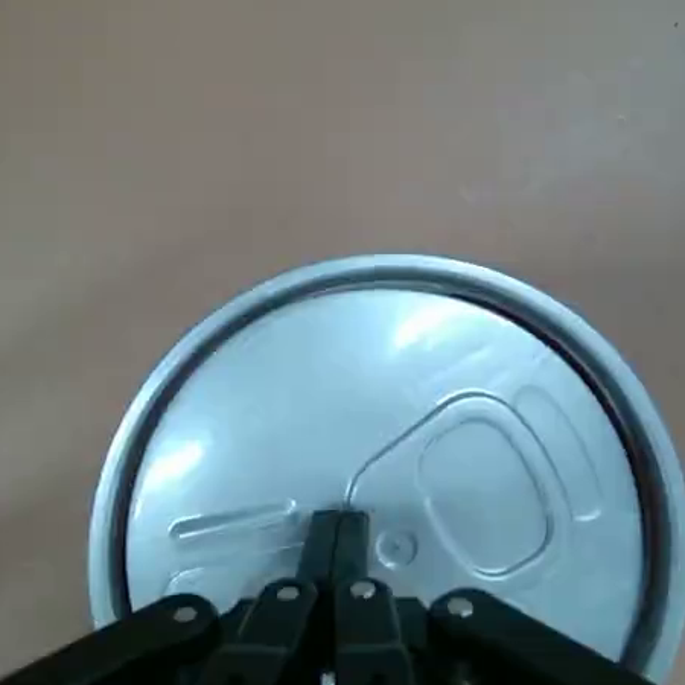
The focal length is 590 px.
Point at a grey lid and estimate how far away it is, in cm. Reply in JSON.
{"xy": [385, 396], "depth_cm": 16.4}
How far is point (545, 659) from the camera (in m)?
0.086
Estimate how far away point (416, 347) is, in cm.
16.5
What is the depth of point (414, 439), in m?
0.164
